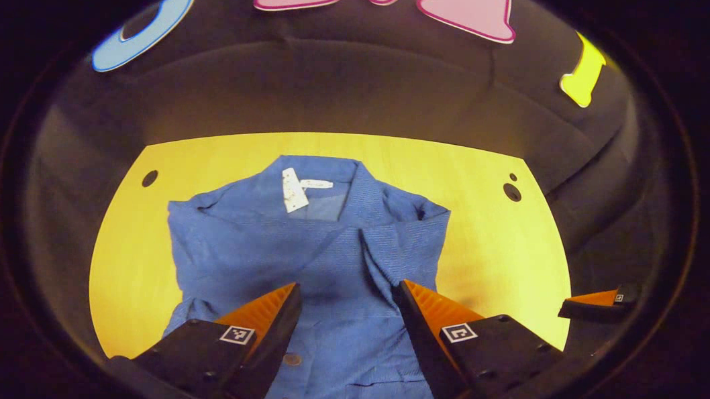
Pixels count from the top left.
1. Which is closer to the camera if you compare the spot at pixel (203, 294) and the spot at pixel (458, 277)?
the spot at pixel (203, 294)
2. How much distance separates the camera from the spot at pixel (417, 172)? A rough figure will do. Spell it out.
forty-one centimetres
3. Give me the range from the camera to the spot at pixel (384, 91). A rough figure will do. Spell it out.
thirty-four centimetres
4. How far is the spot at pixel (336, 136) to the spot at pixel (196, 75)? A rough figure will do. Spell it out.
thirty-four centimetres
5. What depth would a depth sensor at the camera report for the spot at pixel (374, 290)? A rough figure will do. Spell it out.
twenty-six centimetres
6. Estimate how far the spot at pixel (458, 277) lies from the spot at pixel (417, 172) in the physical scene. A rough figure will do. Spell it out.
twenty-four centimetres
